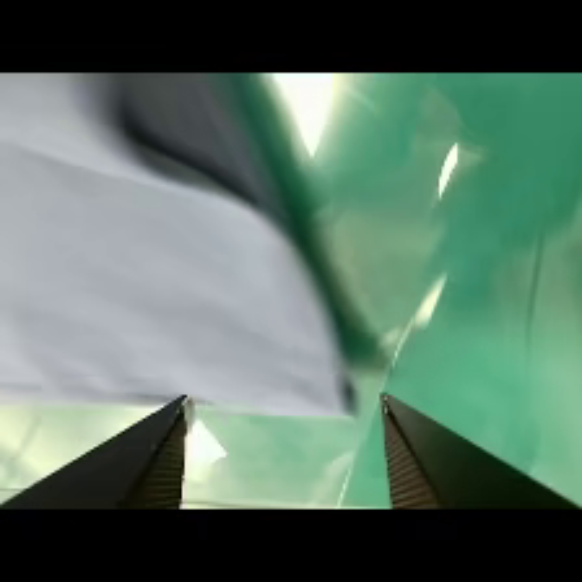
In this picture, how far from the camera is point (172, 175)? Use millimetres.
192 millimetres.
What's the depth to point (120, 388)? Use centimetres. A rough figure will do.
28 centimetres, roughly.
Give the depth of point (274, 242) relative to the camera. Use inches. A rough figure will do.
8 inches or so.
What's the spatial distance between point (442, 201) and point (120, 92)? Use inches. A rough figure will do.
About 4 inches apart.
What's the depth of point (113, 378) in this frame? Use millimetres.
It's 280 millimetres away.
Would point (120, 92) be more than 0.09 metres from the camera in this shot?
yes
